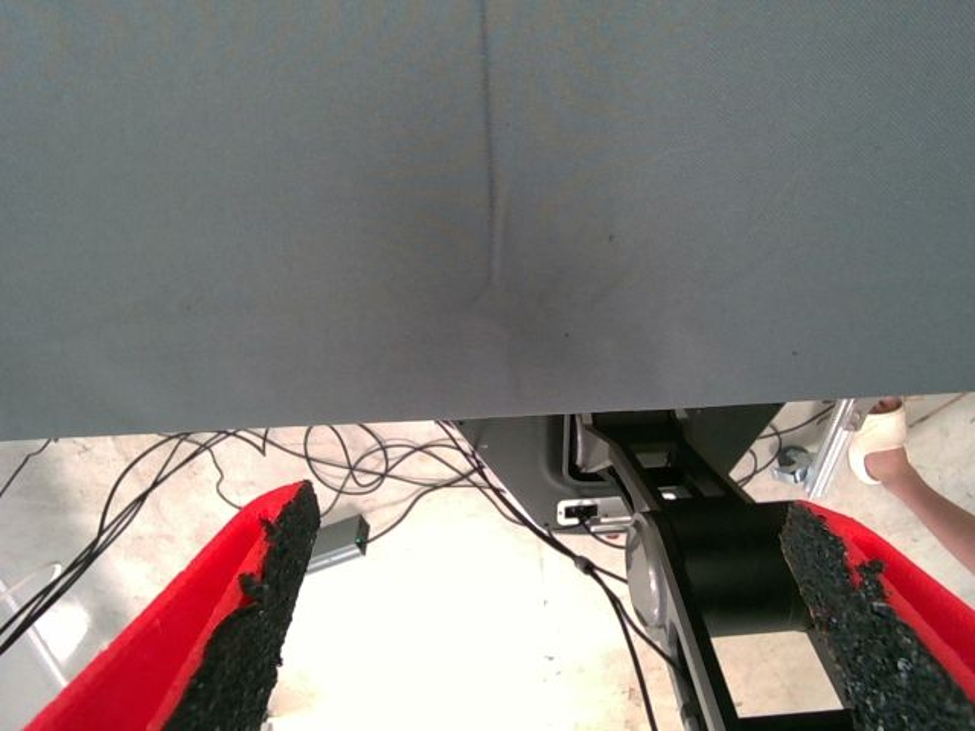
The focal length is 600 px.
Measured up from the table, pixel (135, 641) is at 18.3 cm.
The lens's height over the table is 22.6 cm.
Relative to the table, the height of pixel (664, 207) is 0.0 cm.
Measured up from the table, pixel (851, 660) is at 17.8 cm.
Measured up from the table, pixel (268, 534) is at 16.6 cm.
